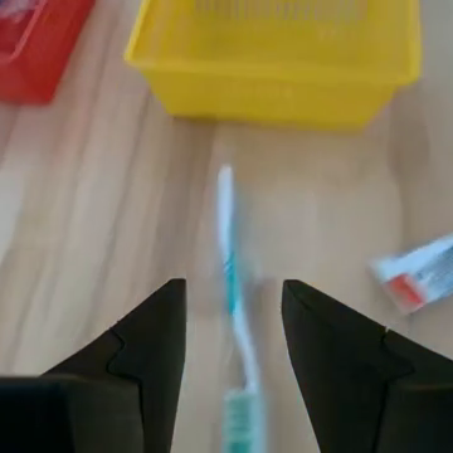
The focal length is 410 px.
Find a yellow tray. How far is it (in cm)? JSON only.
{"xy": [303, 48], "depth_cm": 28.0}
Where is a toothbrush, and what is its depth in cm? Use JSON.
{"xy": [244, 410], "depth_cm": 19.3}
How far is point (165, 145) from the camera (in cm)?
26.5
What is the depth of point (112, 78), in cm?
29.2
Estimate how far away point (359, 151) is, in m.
0.25
